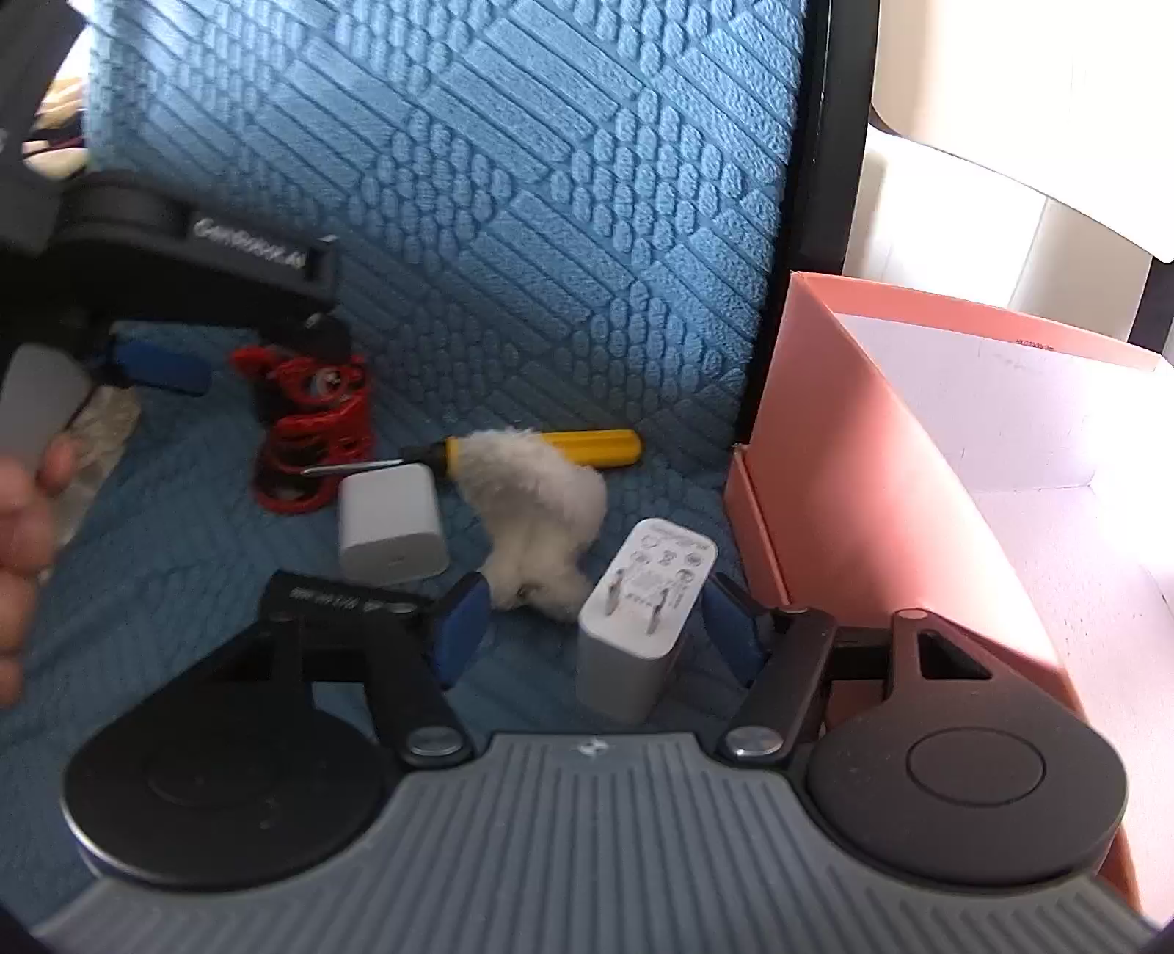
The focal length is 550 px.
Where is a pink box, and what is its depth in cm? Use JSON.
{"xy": [968, 461], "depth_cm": 24.7}
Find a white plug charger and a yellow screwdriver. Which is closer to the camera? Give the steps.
White plug charger: pixel (633, 614), depth ≈ 14.6 cm
Yellow screwdriver: pixel (593, 448), depth ≈ 25.3 cm
Compare the depths: 14.6 < 25.3
Closer to the camera: white plug charger
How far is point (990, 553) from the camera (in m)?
0.08
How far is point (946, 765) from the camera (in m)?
0.04
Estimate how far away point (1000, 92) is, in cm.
14.9
